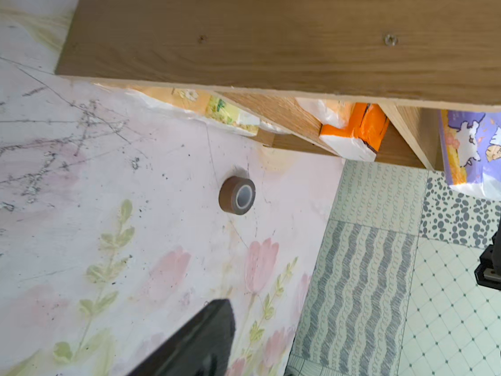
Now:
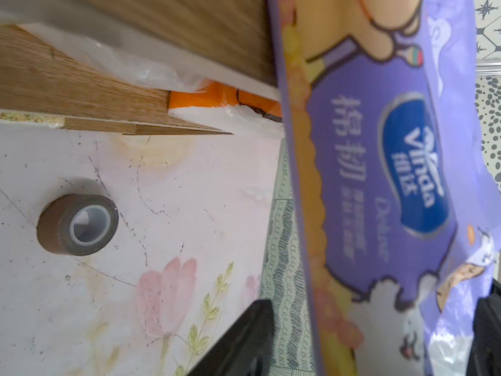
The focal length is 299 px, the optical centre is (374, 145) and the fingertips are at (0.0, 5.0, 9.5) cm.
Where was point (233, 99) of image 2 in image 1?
[356, 135]
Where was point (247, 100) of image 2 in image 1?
[362, 136]
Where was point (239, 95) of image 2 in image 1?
[359, 133]
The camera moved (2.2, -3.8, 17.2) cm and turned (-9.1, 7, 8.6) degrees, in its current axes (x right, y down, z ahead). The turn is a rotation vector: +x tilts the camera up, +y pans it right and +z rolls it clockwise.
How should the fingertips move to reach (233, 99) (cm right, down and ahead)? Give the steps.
Same point in image 1: (356, 135)
Lens distortion: small
Without the rotation = (356, 135) rotated by (9.1, -7, -8.6) degrees = (313, 92)
Shift in x = 313 - 233 = 80 px
Pixels from centre = 313 - 374 = -61 px
Depth = (focal length * move right - pixels from centre * move ahead) / shift = (299 * 2.2 - (-61) * 17.2) / 80 = (657.8 - (-1049.2)) / 80 = 1707 / 80 = 21.3 cm
Right of the camera: about -10.1 cm
Down from the camera: about -3.1 cm
From the fingertips = (right, down, depth) - fingertips = (-10.1, -3.1, 21.3) - (0.0, 5.0, 9.5) = (-10.1, -8.1, 11.8) cm
Between the fingers? no
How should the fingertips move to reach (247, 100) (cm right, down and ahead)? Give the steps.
Same point in image 1: (362, 136)
Lens distortion: small
Without the rotation = (362, 136) rotated by (9.1, -7, -8.6) degrees = (320, 92)
Shift in x = 320 - 247 = 73 px
Pixels from centre = 320 - 374 = -54 px
Depth = (focal length * move right - pixels from centre * move ahead) / shift = (299 * 2.2 - (-54) * 17.2) / 73 = (657.8 - (-928.8)) / 73 = 1586.6 / 73 = 21.7 cm
Right of the camera: about -9.2 cm
Down from the camera: about -3.1 cm
From the fingertips = (right, down, depth) - fingertips = (-9.2, -3.1, 21.7) - (0.0, 5.0, 9.5) = (-9.2, -8.1, 12.2) cm
Between the fingers? no
